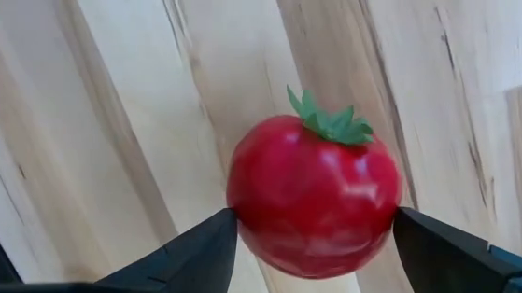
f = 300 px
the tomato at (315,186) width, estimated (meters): 0.062
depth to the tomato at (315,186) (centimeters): 9.6
